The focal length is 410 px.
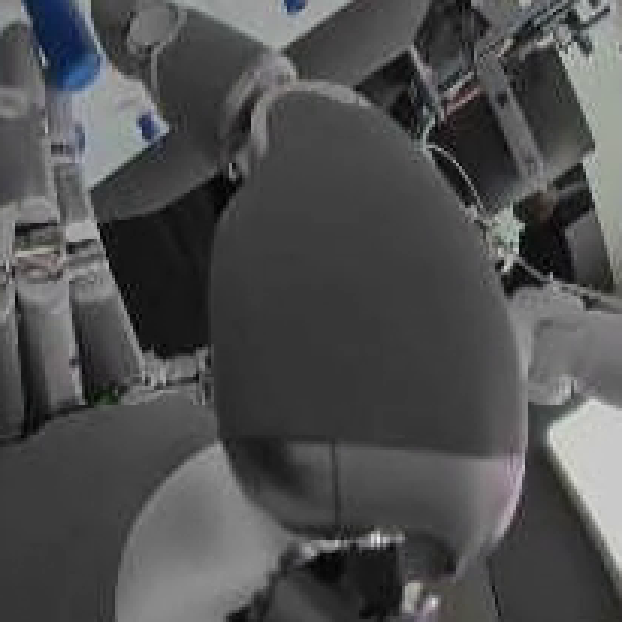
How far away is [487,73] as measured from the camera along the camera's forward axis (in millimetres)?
1237

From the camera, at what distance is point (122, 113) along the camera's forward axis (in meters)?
0.256

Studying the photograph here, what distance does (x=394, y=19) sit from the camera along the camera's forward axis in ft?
1.540

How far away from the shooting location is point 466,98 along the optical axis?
134.7 centimetres

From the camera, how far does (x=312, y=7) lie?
11.10 inches

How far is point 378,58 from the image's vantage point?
0.635 meters

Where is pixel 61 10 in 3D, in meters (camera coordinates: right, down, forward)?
(-0.074, -0.073, 0.092)

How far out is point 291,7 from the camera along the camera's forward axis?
19.6 centimetres

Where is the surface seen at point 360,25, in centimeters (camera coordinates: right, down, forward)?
(7.1, -24.6, 41.5)

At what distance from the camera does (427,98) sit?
1.266 meters

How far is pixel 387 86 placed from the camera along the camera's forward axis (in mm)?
1419
